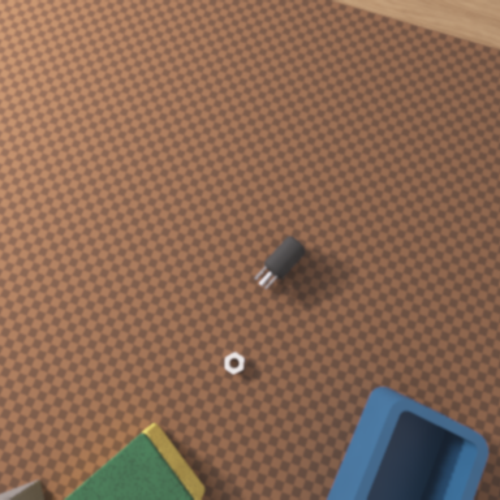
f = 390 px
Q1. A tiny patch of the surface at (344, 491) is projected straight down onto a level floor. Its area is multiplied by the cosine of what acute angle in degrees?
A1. 90

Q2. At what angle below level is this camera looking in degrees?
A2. 78

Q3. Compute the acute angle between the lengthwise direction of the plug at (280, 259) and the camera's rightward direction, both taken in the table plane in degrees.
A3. 47

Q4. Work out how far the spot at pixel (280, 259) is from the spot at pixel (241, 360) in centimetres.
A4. 9.7

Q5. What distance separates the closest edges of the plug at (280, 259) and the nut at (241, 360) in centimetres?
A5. 6.4

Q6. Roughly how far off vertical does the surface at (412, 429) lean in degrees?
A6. 90

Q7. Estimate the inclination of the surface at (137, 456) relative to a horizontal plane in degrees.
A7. 0

